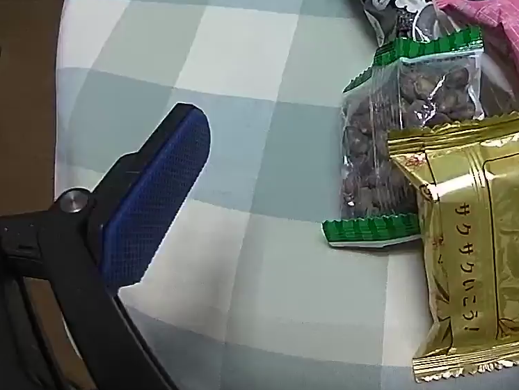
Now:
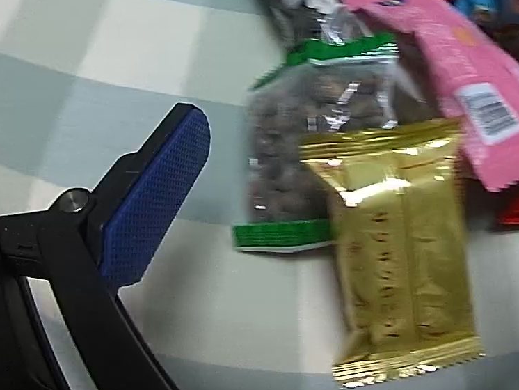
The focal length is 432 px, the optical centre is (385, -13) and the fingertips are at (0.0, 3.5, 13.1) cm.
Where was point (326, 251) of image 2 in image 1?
[415, 245]
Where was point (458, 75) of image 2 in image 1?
out of view
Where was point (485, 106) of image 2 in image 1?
out of view
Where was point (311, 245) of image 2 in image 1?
[400, 239]
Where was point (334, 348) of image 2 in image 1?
[416, 341]
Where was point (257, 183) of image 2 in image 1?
[350, 180]
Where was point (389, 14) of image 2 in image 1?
[477, 8]
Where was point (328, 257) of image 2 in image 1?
[417, 251]
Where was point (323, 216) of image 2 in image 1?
[412, 210]
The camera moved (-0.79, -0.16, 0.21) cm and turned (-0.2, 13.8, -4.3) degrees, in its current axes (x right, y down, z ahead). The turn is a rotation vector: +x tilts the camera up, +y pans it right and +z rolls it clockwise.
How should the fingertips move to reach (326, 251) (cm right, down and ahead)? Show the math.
Same point in image 1: (415, 245)
Lens distortion: too large to triangulate
Depth ≈ 14.0 cm
Right of the camera ≈ -2.2 cm
Down from the camera ≈ 9.9 cm
From the fingertips = (right, down, depth) - fingertips = (-2.2, 9.9, 14.0) - (0.0, 3.5, 13.1) = (-2.2, 6.4, 0.9) cm
Between the fingers? no
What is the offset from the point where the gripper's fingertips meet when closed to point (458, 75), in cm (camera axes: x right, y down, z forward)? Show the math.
Same point in image 1: out of view, so can't triangulate
Depth ≈ 16.2 cm
Right of the camera = (x - centre x) × depth / focal length = (458 - 385) × 16.2 / 432 = 2.7 cm
Down from the camera = (y - centre y) × depth / focal length = (75 - (-13)) × 16.2 / 432 = 3.3 cm
From the fingertips = (right, down, depth) - fingertips = (2.7, 3.3, 16.2) - (0.0, 3.5, 13.1) = (2.7, -0.2, 3.1) cm
Between the fingers? no
